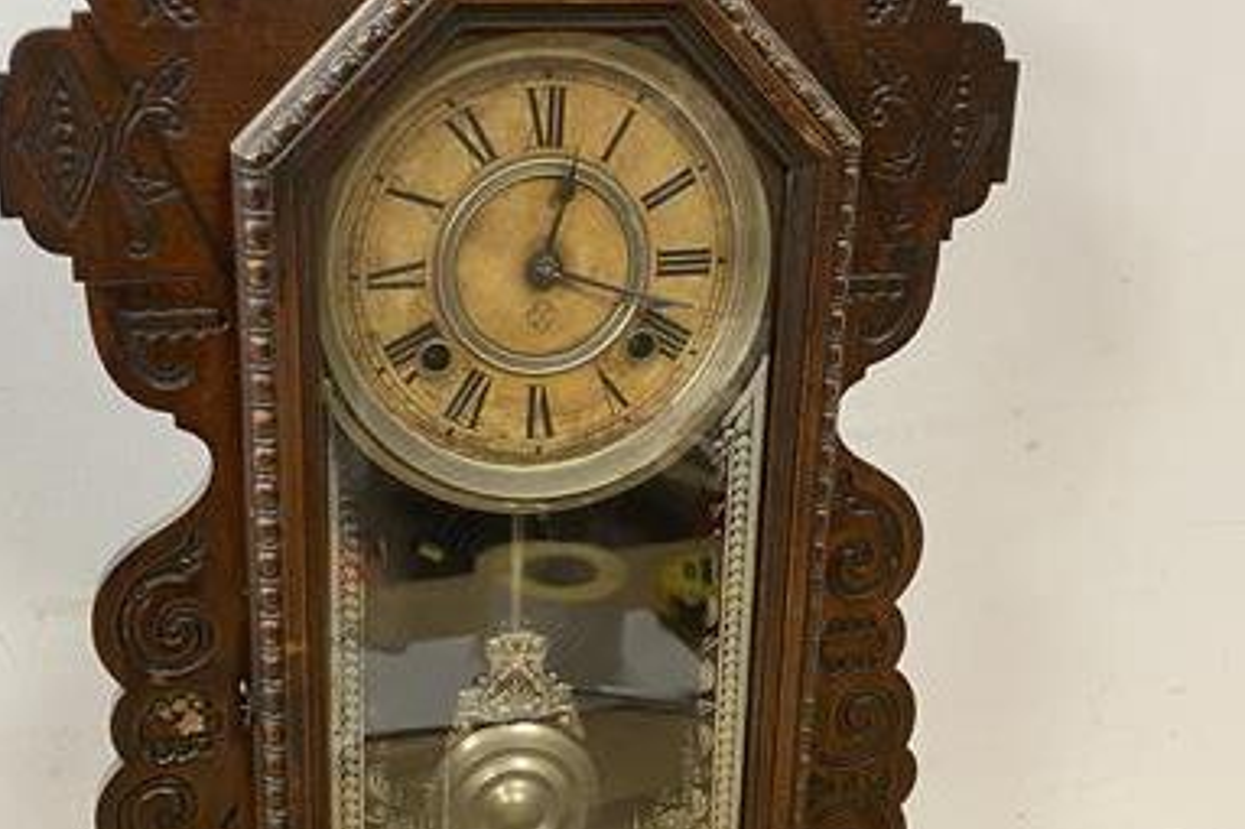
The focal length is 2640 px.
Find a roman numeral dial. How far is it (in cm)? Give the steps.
Location: (541, 264)
Opposite edges: (437, 492), (648, 34)
Size in pixels = √((648 − 437)² + (492 − 34)²) = 504 px
Real size ≈ 15.2 cm
Distance = focal length × real size / size in pixels = 2640 × 15.2 / 504 = 79.6 cm
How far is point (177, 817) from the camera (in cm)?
81.9
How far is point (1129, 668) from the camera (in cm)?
107.5
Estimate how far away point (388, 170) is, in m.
0.775
